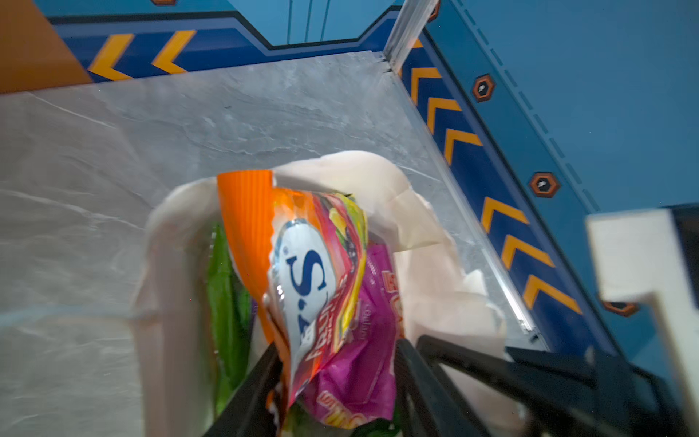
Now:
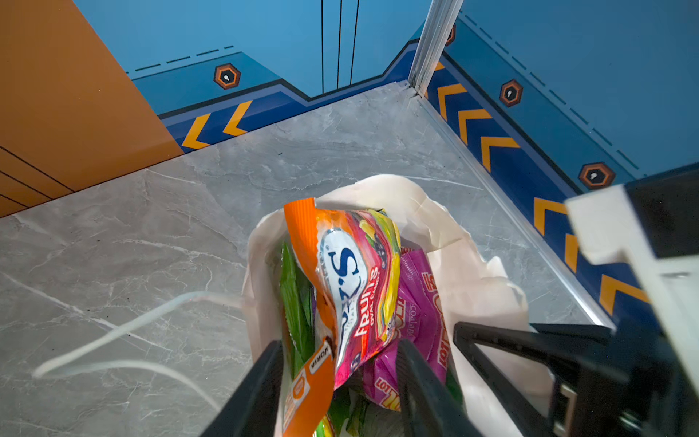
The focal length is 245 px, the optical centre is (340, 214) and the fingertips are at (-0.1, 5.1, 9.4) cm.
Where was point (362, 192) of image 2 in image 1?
[329, 171]
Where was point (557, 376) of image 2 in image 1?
[537, 420]
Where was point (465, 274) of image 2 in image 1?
[437, 283]
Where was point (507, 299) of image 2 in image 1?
[484, 320]
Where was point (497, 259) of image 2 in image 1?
[476, 273]
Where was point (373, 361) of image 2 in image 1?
[319, 374]
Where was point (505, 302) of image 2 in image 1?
[481, 322]
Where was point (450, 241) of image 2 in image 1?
[424, 243]
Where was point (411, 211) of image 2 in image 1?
[382, 201]
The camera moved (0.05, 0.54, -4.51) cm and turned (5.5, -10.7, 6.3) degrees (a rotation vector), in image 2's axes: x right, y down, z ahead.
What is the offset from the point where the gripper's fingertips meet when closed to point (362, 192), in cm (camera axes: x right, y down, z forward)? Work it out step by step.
In image 1: (329, 171)
Lens distortion: small
Without the rotation = (329, 171) rotated by (-5.5, 10.7, -6.3) degrees = (371, 194)
Shift in x = 371 - 362 = 9 px, too small to triangulate
Depth by eye ≈ 18.6 cm
Right of the camera ≈ 1.7 cm
Down from the camera ≈ -1.5 cm
From the fingertips = (right, down, depth) - fingertips = (1.7, -1.5, 18.6) - (-0.1, 5.1, 9.4) = (1.8, -6.6, 9.2) cm
Is that point where the fingertips would close? no
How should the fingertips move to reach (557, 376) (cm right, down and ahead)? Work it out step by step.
In image 1: (537, 420)
Lens distortion: small
Without the rotation = (537, 420) rotated by (-5.5, 10.7, -6.3) degrees = (688, 484)
Shift in x = 688 - 557 = 131 px
Pixels from centre = 688 - 340 = 348 px
Depth = (focal length × move right - pixels from centre × move ahead) / shift = (245 × 0.05 - 348 × (-4.51)) / 131 = (12.25 - (-1569.48)) / 131 = 1581.73 / 131 = 12.1 cm
Right of the camera ≈ 10.7 cm
Down from the camera ≈ 7.5 cm
From the fingertips = (right, down, depth) - fingertips = (10.7, 7.5, 12.1) - (-0.1, 5.1, 9.4) = (10.8, 2.4, 2.7) cm
Is that point where the fingertips would close? no
